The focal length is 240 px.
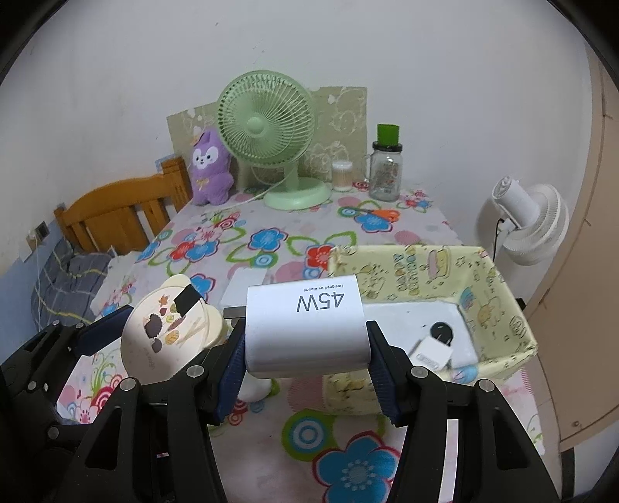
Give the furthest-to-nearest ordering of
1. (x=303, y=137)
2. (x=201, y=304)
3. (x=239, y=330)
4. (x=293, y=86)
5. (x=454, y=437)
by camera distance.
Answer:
(x=303, y=137) > (x=293, y=86) > (x=454, y=437) > (x=201, y=304) > (x=239, y=330)

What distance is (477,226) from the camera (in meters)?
0.718

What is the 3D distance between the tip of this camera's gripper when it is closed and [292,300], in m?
0.028

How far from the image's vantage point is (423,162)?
1.984 ft

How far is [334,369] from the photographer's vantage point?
0.099 metres

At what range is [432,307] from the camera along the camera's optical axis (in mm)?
287

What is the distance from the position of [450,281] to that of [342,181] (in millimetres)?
417

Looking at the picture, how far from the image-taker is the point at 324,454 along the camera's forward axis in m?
0.176

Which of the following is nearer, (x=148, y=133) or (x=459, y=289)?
(x=459, y=289)

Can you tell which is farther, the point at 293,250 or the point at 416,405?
the point at 293,250

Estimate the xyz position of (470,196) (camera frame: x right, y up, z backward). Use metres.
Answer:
(0.554, 0.233, -0.650)

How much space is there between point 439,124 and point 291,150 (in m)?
0.454

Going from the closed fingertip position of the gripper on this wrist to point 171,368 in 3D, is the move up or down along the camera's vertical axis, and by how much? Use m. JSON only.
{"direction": "down", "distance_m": 0.022}

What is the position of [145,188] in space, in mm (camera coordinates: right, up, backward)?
(-565, 266, -657)

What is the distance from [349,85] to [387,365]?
2.154 feet

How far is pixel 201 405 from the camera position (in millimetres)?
62

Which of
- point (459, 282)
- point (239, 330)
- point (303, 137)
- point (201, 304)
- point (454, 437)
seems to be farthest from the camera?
point (303, 137)

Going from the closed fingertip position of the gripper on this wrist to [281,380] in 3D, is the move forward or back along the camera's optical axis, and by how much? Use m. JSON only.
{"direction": "forward", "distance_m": 0.114}

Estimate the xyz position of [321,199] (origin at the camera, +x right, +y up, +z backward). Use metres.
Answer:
(0.032, 0.158, -0.561)

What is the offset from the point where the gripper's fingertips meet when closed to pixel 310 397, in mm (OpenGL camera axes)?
(2, -104, -97)

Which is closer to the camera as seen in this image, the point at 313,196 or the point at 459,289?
the point at 459,289

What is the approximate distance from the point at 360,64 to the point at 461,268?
0.561 metres

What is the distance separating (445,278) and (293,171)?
1.407 ft

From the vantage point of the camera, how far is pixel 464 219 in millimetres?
710

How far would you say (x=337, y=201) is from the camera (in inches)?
22.08

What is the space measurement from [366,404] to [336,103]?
25.68 inches

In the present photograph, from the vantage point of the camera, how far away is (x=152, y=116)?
52.8 cm
